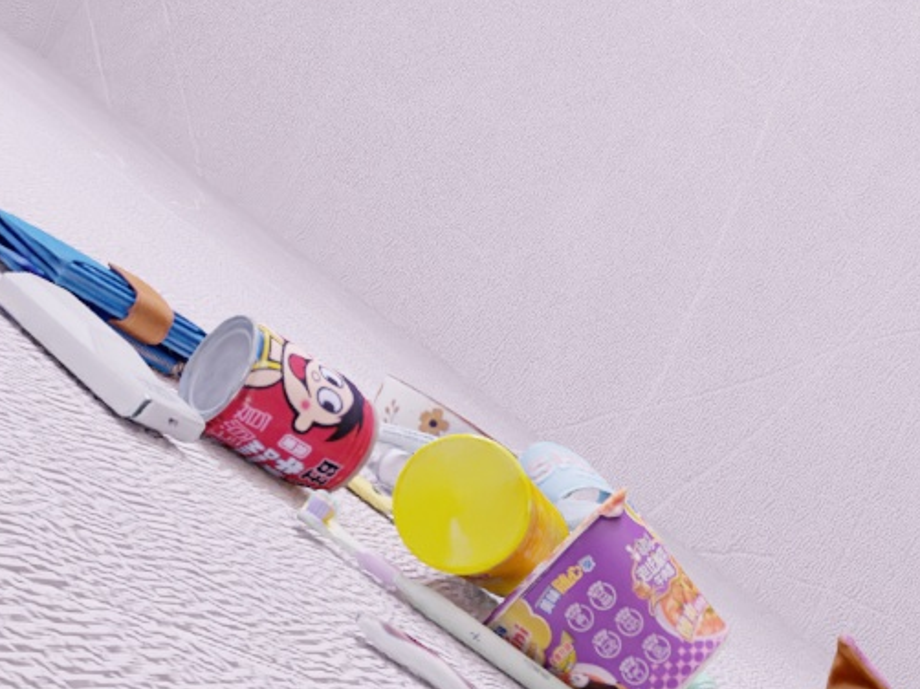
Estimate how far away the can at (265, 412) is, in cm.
90.8
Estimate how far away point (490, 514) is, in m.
0.91
